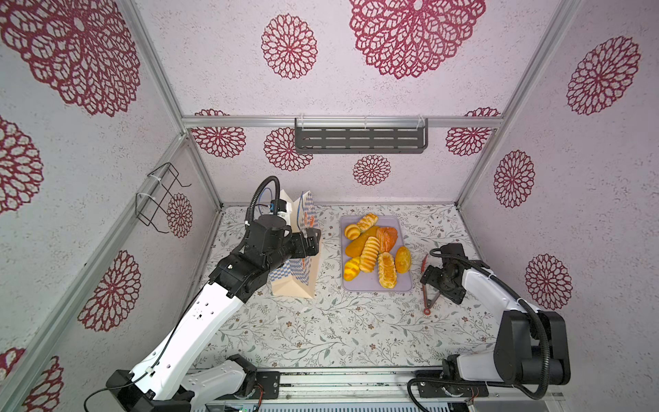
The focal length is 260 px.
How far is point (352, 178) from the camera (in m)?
1.181
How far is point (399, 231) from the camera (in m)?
1.125
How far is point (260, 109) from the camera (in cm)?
93.0
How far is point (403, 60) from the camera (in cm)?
81.5
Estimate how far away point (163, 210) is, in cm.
79.8
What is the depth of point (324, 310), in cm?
90.6
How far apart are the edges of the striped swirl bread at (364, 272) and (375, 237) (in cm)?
14.6
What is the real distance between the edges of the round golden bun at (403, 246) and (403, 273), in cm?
11.2
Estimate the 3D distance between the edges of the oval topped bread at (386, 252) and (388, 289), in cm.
14.4
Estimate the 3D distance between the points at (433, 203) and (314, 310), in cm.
78.7
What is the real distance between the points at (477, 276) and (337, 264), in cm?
53.3
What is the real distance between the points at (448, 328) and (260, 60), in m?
1.069
